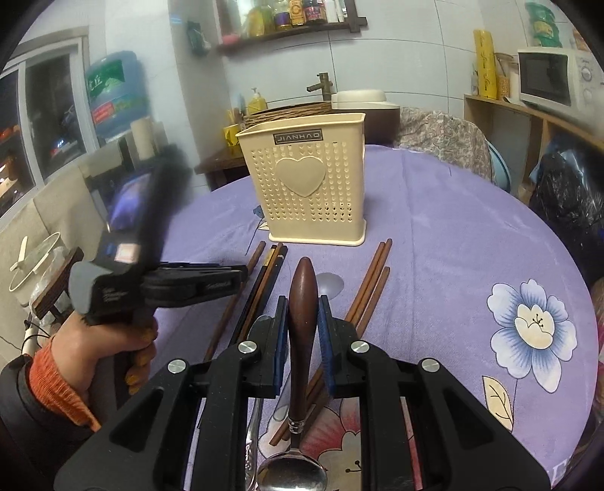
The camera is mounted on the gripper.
The camera is separated from the surface at x=335, y=379 by 66 millimetres.
In this image, the depth of the surface at x=338, y=280 is roughly 248 millimetres.
The surface at x=224, y=88 has a depth from the camera of 1020 millimetres.
The camera depth at the surface at x=299, y=213 is 287 millimetres.
Of the surface at x=446, y=102 and the surface at x=371, y=325, the one in front from the camera's view is the surface at x=371, y=325.
From where the picture was taken, the surface at x=151, y=141 is about 694 millimetres away.
